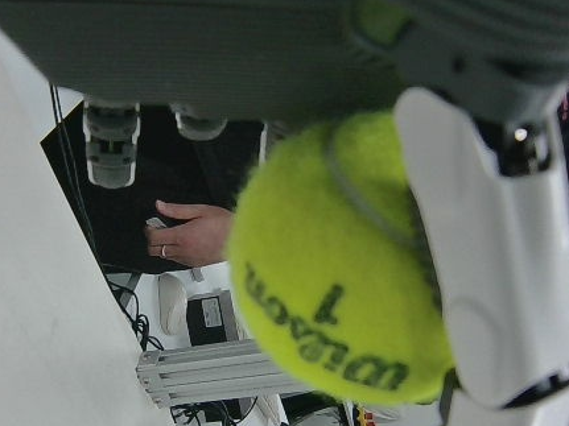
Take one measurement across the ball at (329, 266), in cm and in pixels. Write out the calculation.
Real size ≈ 5.4 cm
Opposite edges: (297, 133), (362, 402)
Size in the image = √((362 − 297)² + (402 − 133)²) = 277 px
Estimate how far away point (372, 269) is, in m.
0.104
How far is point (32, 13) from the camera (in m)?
0.080
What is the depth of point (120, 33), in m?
0.083
